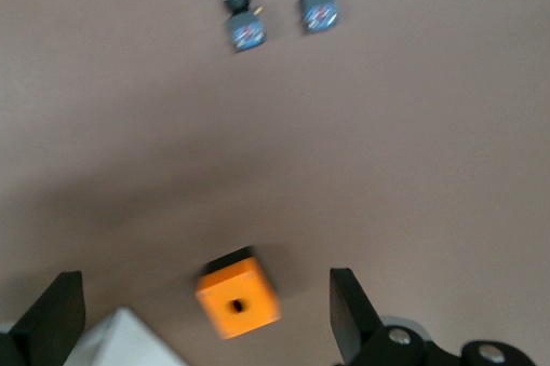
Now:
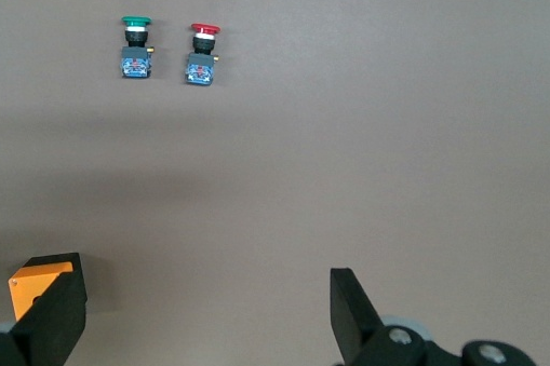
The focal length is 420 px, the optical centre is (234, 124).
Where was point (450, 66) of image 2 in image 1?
out of view
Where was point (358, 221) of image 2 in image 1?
out of view
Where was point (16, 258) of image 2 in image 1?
[192, 267]
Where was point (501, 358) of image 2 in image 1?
on the gripper
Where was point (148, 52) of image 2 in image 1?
[256, 14]
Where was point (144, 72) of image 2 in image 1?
[259, 38]
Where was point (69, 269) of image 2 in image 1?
[249, 265]
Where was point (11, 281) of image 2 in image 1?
[199, 293]
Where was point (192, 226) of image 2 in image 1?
[361, 183]
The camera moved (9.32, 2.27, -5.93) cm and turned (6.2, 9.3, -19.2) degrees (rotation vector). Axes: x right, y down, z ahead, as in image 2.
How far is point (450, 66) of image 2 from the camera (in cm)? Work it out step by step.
Same point in image 1: out of view, so can't triangulate
Depth by eye ≈ 58.2 cm
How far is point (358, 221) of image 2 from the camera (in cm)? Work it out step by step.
Same point in image 1: out of view, so can't triangulate
Depth by eye ≈ 60.9 cm
